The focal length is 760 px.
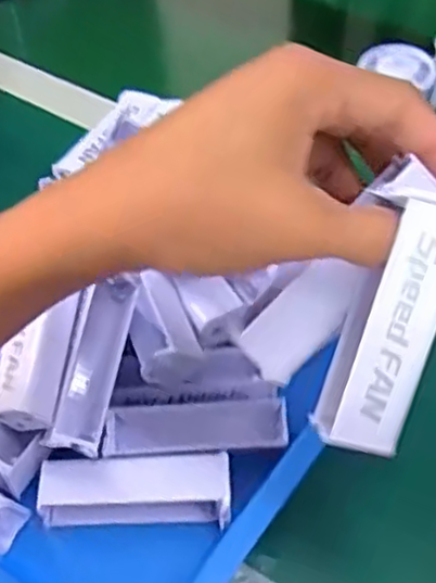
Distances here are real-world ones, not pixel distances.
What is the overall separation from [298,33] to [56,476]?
92.5 centimetres

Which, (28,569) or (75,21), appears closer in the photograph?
(28,569)

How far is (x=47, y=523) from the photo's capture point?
1.291ft

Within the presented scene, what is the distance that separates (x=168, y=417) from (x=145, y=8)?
738 mm

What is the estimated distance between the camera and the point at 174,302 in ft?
1.434

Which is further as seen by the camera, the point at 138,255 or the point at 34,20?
the point at 34,20

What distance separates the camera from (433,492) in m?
0.420

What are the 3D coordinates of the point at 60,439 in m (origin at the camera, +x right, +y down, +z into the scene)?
(-0.082, 0.076, 0.383)

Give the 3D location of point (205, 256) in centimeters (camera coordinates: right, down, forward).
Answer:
(-0.5, -1.2, 26.7)

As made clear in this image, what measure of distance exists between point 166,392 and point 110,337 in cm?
4.5

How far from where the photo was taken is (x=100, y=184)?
10.37 inches

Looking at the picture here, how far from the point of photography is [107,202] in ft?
0.854

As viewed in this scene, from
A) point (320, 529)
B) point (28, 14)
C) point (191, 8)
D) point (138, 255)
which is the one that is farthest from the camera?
point (191, 8)

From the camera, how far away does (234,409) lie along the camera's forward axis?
0.428 m

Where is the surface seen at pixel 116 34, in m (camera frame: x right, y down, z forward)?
(-0.128, -0.318, 0.992)

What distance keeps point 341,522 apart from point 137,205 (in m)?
0.247

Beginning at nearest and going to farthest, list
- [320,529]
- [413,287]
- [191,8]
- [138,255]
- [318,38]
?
[138,255], [413,287], [320,529], [318,38], [191,8]

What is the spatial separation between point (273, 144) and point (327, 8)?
34.79 inches

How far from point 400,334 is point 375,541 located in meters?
0.172

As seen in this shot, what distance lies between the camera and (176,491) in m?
0.392

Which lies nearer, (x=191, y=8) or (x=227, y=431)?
(x=227, y=431)

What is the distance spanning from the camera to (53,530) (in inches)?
15.52

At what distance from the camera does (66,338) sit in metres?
0.401
